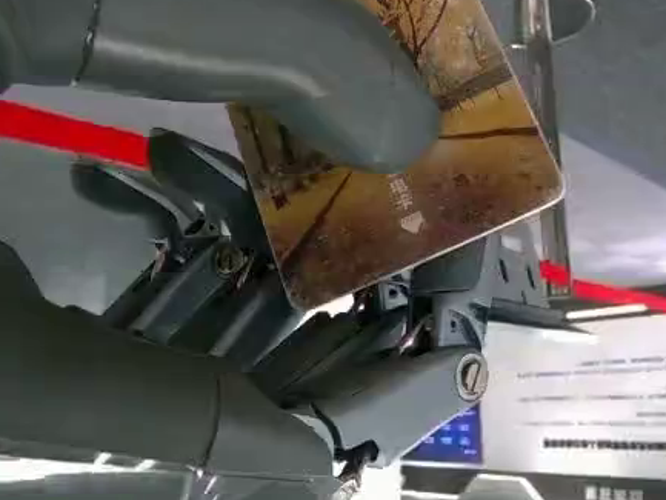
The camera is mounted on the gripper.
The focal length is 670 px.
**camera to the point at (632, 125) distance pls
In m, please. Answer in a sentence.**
In camera coordinates, the point at (632, 125) has a depth of 2.786 m.

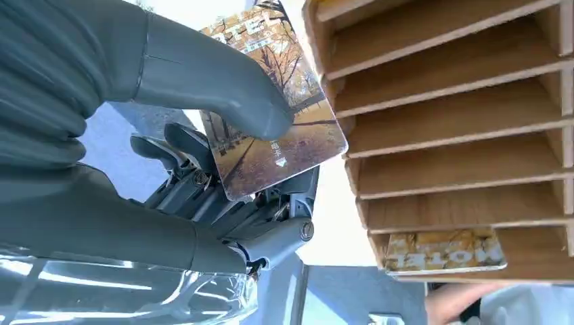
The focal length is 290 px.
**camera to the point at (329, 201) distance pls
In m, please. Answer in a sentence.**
In camera coordinates, the point at (329, 201) has a depth of 0.390 m.

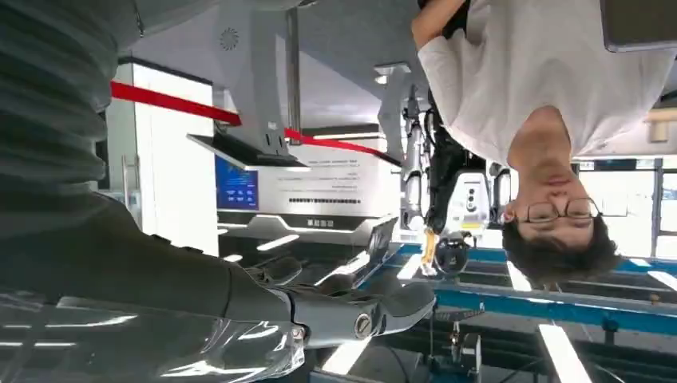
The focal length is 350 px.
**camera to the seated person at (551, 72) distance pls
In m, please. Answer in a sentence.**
In camera coordinates, the seated person at (551, 72) has a depth of 0.769 m.

